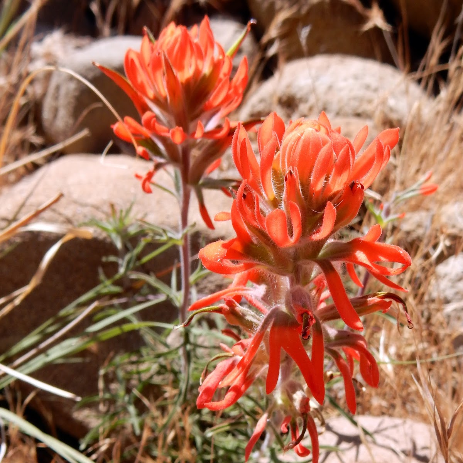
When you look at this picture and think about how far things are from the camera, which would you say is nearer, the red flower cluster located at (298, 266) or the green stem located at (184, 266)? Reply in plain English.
Between the red flower cluster located at (298, 266) and the green stem located at (184, 266), the one closer to the camera is the red flower cluster.
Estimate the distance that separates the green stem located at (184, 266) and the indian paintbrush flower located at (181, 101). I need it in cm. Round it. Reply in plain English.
The Euclidean distance from the green stem located at (184, 266) to the indian paintbrush flower located at (181, 101) measures 7 cm.
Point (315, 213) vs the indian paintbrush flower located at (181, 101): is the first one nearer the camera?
yes
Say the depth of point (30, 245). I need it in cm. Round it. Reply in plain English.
The distance from the camera to point (30, 245) comes out to 41 cm.
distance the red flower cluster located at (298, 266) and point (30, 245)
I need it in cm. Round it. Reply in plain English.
Measured in 3D, the distance from the red flower cluster located at (298, 266) to point (30, 245) is 24 cm.
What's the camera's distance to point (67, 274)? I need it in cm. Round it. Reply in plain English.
The range from the camera to point (67, 274) is 41 cm.
